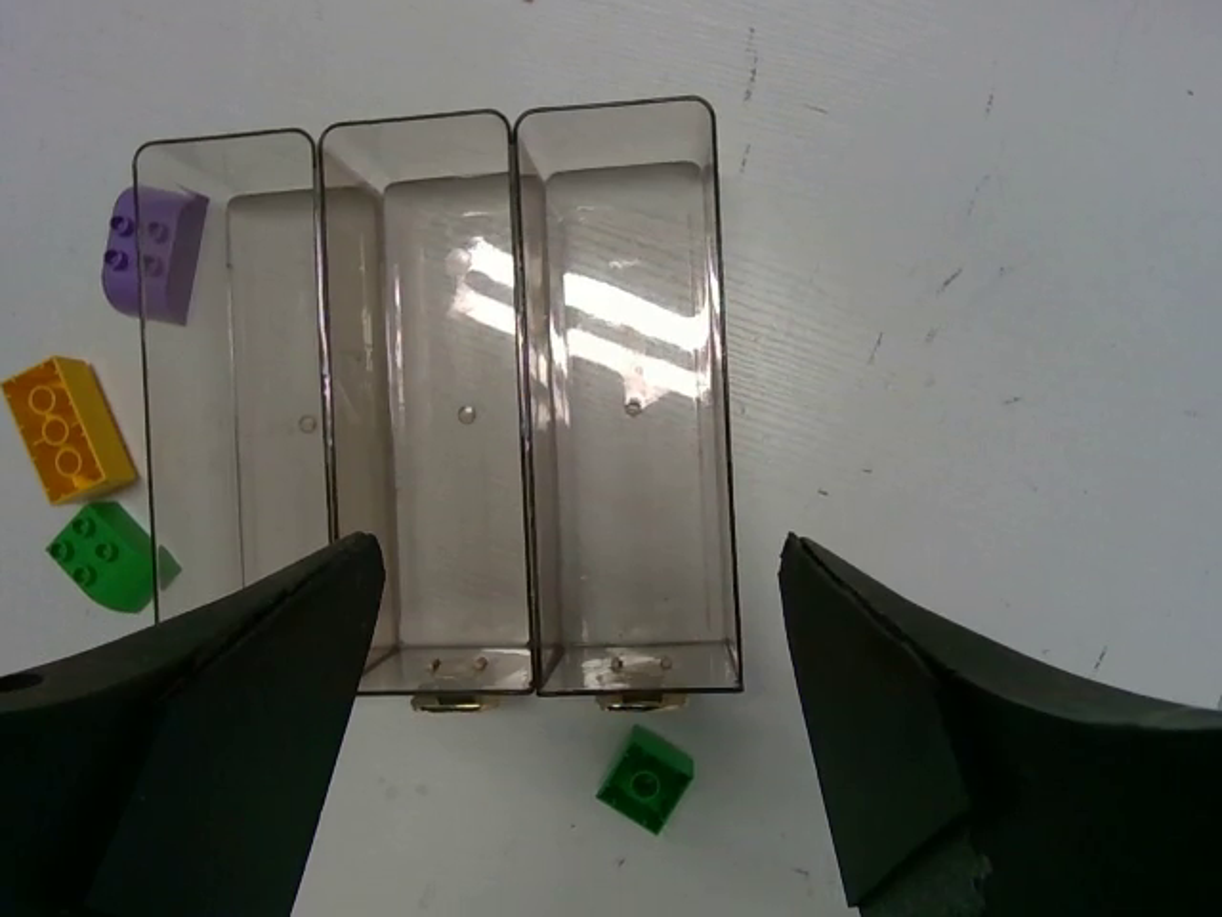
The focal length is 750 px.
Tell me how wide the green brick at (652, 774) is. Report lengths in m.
0.032 metres
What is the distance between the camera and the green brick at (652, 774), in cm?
32.5 centimetres
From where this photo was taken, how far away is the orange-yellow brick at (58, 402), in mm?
349 millimetres
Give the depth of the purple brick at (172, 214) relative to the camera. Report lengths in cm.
34.6 centimetres
